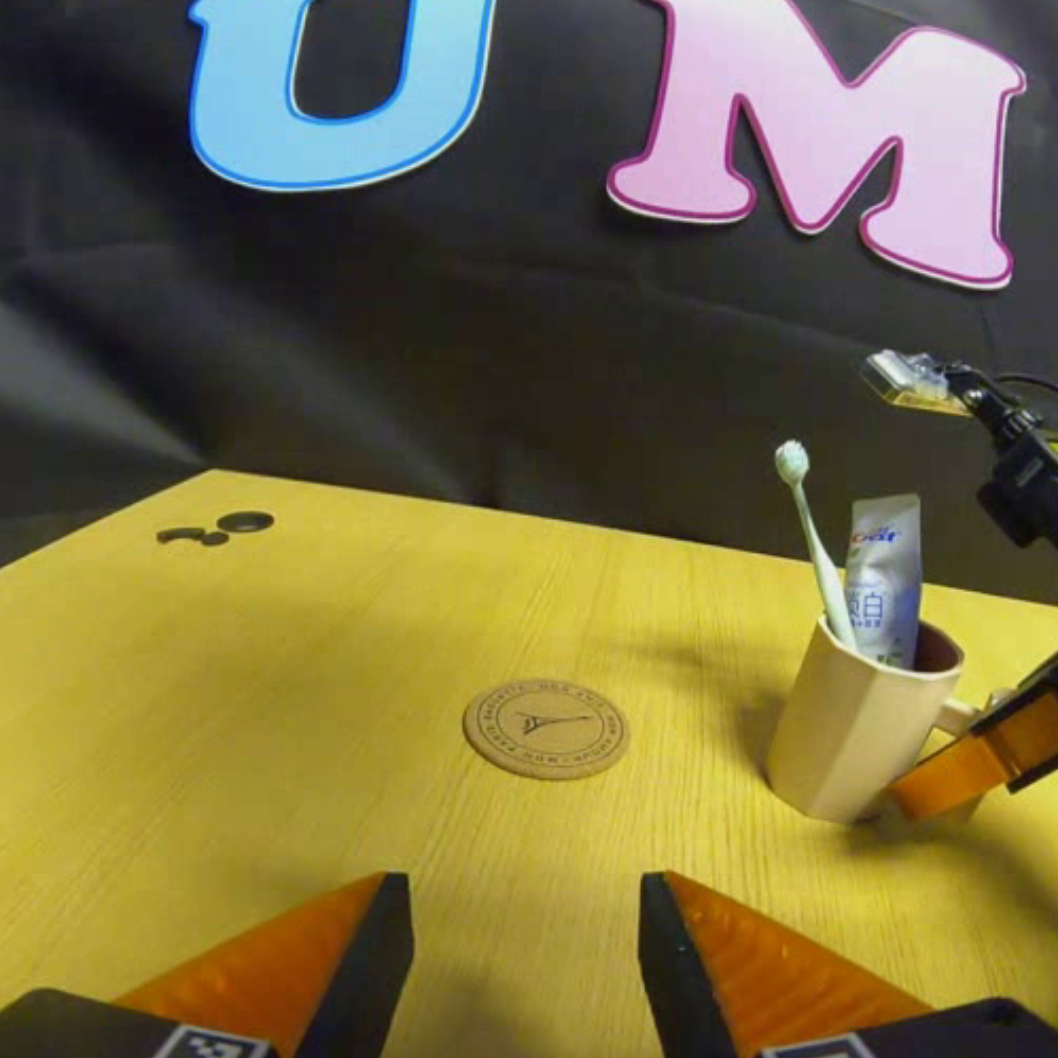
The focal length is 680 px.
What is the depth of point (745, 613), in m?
0.521
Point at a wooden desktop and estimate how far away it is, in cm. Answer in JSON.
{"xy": [138, 760], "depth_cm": 28.5}
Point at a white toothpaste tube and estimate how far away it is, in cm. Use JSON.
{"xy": [880, 573], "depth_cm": 30.3}
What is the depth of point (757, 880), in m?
0.262
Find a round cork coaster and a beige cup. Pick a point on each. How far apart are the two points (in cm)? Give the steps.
Round cork coaster: at (545, 730), depth ≈ 35.8 cm
Beige cup: at (849, 738), depth ≈ 28.4 cm
Difference across the image ≈ 14.1 cm
Depth difference = 35.8 - 28.4 = 7.4 cm
Distance = √(difference across the image² + depth difference²) = √(14.1² + 7.4²) = 15.9 cm
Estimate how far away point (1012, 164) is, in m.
0.359
